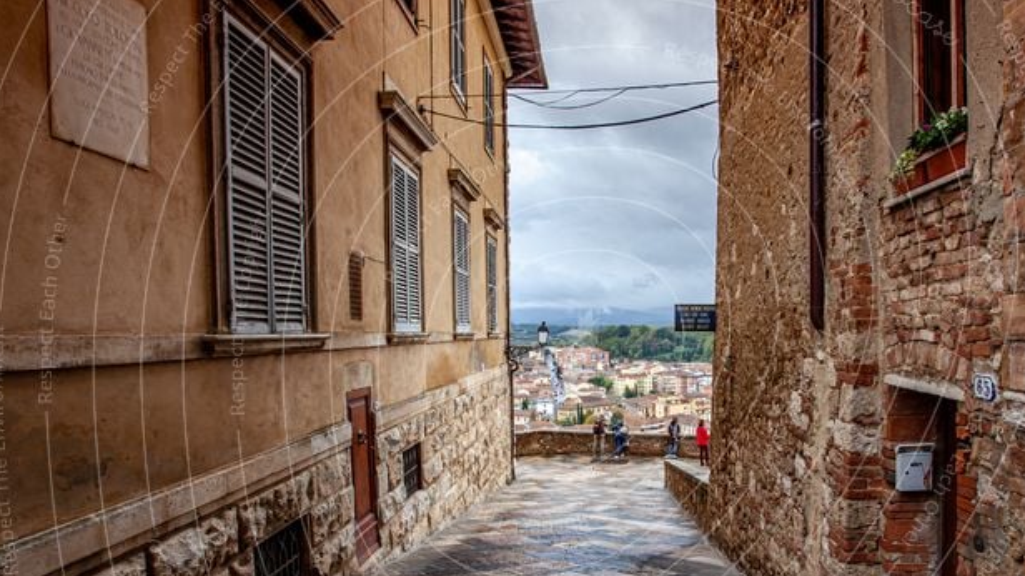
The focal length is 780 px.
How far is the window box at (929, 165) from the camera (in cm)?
394.9
